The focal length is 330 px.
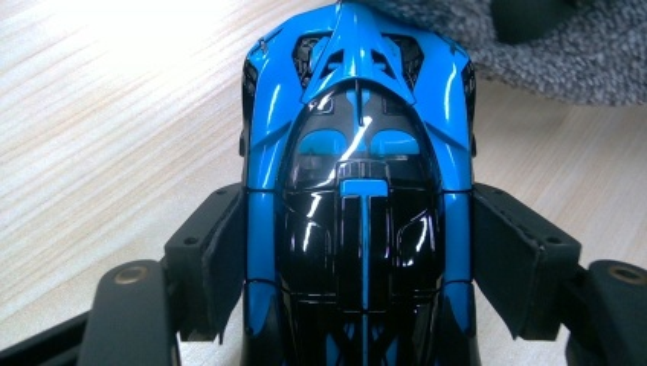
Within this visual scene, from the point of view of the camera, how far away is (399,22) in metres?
0.091

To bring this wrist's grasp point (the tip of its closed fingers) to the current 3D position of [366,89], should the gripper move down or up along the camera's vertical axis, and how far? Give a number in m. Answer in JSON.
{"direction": "up", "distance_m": 0.032}

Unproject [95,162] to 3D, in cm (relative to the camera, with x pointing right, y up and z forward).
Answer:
(-9.7, 0.9, 14.0)

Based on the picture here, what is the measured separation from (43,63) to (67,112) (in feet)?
0.109

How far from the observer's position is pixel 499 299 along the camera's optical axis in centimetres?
7.4

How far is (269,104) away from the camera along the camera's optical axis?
8.5 centimetres

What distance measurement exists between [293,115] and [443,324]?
0.204 feet

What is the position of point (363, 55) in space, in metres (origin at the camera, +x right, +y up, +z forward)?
(0.011, 0.034, 0.088)

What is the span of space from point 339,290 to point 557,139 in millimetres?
156

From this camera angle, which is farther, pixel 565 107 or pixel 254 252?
pixel 565 107

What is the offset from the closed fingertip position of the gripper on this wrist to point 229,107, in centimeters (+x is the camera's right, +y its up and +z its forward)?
(-5.4, 4.3, 4.3)

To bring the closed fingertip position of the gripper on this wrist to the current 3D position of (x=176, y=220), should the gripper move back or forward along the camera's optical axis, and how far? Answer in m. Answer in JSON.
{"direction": "forward", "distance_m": 0.019}

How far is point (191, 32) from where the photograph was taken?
17.4 centimetres

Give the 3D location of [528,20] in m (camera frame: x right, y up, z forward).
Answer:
(0.065, 0.052, 0.105)

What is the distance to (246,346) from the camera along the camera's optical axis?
0.078 meters

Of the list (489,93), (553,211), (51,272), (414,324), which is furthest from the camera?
(489,93)

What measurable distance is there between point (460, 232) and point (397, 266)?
20 millimetres

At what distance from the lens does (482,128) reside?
165mm

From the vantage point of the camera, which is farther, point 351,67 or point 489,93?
point 489,93

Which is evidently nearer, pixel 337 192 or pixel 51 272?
pixel 337 192

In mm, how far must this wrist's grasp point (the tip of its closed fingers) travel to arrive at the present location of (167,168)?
83

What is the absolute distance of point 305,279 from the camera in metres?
0.074

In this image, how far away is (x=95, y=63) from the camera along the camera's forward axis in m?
0.161

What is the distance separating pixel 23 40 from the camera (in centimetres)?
16.3

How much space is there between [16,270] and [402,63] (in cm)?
15.2

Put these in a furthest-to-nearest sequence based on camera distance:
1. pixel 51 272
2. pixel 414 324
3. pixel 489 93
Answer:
pixel 489 93
pixel 51 272
pixel 414 324
